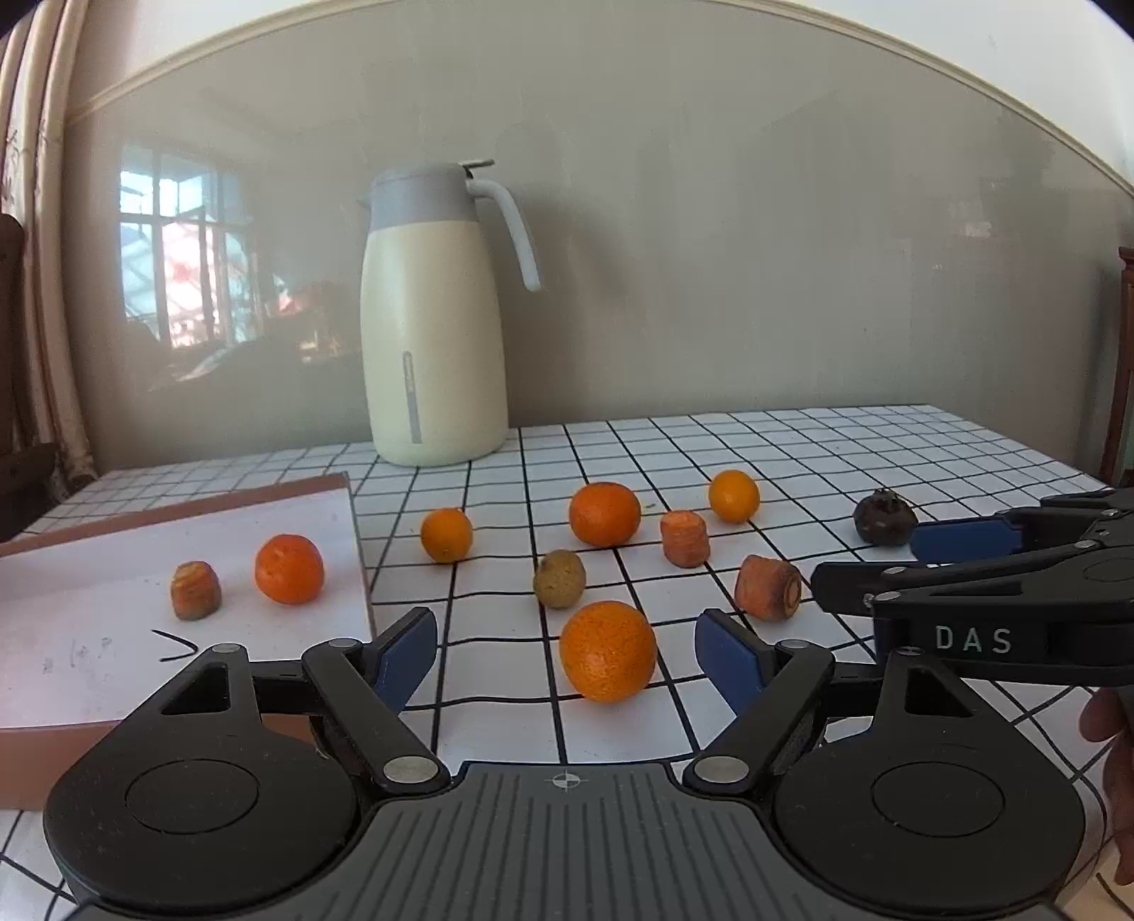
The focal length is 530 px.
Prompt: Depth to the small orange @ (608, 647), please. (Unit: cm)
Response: approx. 18.5 cm

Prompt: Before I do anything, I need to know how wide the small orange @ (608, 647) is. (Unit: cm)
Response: approx. 3.6 cm

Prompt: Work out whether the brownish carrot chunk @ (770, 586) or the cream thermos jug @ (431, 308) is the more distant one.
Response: the cream thermos jug

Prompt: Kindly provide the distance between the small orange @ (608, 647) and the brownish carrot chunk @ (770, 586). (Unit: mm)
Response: approx. 88 mm

